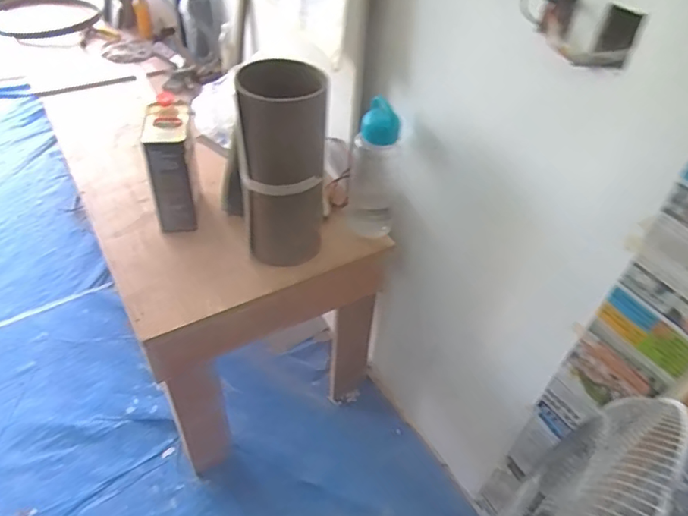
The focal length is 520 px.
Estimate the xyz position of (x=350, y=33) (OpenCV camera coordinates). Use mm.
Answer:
(14, -459, 1058)

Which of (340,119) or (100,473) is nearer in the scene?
(340,119)

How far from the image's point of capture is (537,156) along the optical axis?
1072 mm

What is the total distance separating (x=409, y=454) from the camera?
152.4 centimetres

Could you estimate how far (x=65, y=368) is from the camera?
1620 mm

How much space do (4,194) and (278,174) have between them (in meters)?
1.80

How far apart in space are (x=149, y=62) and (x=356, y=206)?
1.05 m

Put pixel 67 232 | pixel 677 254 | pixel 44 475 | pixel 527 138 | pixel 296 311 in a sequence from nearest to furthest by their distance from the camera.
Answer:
pixel 677 254 → pixel 527 138 → pixel 296 311 → pixel 44 475 → pixel 67 232

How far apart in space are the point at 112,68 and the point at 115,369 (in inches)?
40.18

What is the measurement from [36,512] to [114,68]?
4.552 feet

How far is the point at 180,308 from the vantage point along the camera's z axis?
1.04m

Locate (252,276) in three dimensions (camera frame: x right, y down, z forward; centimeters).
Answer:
(-19.7, 4.0, 111.8)

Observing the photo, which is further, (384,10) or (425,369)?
(425,369)

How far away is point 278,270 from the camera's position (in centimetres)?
113.3

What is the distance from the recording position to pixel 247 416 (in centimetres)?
151.5

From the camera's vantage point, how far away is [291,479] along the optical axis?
1.42m

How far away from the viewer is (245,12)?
148.0 centimetres

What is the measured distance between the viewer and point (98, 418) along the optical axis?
1.50 meters

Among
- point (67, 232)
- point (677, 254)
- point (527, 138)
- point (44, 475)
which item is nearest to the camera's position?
point (677, 254)

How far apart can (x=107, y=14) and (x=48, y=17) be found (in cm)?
26.2

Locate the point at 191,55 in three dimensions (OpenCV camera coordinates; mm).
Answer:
(-539, -717, 1823)

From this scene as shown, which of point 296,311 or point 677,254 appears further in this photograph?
point 296,311

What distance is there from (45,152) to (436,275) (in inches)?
79.63
